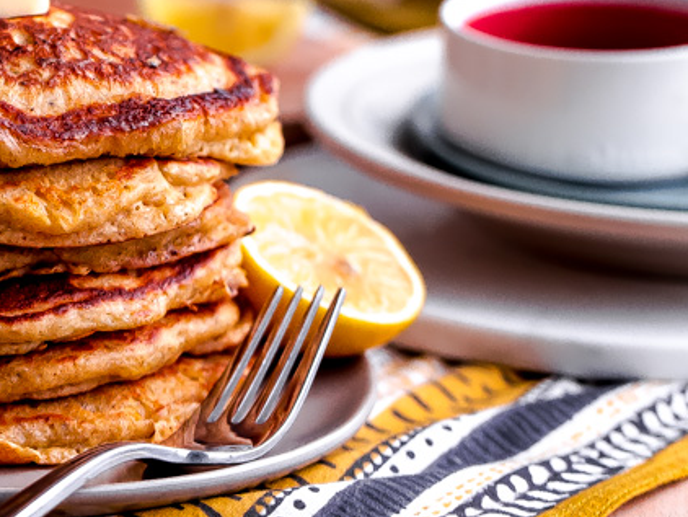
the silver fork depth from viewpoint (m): 0.636
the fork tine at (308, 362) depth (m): 0.654
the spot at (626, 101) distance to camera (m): 0.741
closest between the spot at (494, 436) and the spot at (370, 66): spot at (494, 436)
